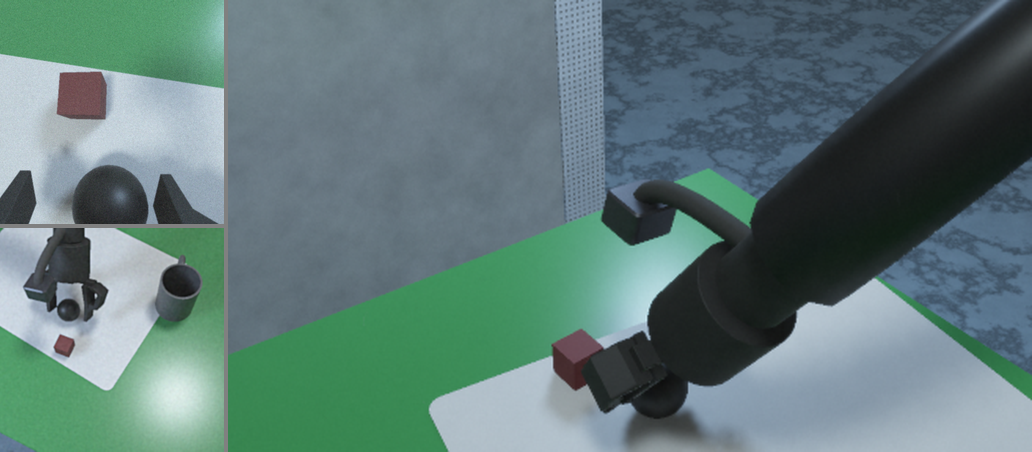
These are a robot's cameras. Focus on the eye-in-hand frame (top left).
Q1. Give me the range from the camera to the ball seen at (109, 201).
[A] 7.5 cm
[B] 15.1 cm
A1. A

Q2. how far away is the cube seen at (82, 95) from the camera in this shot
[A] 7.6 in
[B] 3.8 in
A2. B

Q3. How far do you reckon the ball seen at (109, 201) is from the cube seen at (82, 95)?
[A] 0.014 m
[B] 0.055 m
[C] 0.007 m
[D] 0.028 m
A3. B

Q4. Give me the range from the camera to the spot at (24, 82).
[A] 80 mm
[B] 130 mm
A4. B

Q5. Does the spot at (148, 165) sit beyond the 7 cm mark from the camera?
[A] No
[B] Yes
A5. B

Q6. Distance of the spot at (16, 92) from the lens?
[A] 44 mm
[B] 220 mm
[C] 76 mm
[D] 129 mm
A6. D

